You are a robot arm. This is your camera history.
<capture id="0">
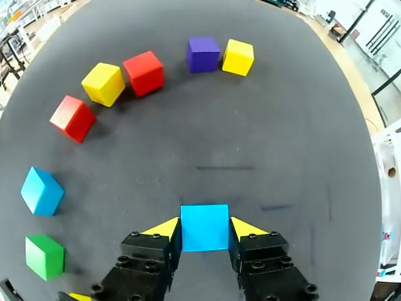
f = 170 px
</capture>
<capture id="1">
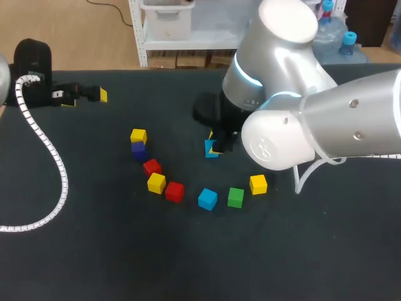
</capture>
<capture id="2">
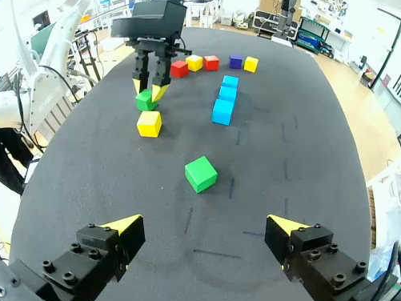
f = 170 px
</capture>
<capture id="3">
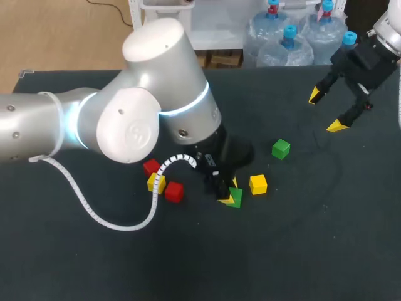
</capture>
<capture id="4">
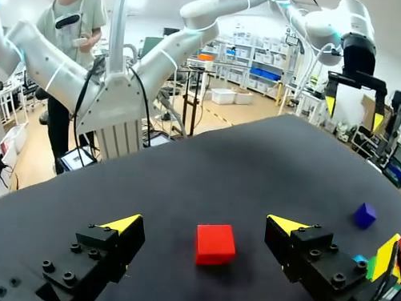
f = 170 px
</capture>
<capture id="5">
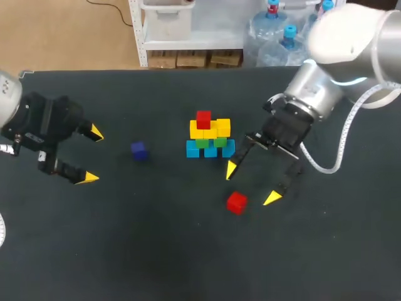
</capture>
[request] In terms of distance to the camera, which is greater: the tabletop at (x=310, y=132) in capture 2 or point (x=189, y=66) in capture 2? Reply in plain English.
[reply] That would be point (x=189, y=66) in capture 2.
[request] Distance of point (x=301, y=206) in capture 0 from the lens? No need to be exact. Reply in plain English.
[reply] I'd say 14cm.
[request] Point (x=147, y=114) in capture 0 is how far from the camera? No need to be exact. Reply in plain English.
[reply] About 15cm from the camera.
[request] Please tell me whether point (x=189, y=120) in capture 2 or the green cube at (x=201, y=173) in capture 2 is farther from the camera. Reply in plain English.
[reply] Point (x=189, y=120) in capture 2 is deeper.
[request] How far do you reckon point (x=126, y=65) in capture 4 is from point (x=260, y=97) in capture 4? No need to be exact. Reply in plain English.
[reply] It's about 414cm.
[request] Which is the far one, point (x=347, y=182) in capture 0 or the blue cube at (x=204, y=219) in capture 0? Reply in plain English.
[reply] The farther one is point (x=347, y=182) in capture 0.
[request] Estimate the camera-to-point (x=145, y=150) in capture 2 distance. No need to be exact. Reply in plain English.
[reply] Maybe 26cm.
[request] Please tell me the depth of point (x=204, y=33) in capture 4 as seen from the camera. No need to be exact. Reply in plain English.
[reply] Its depth is about 52cm.
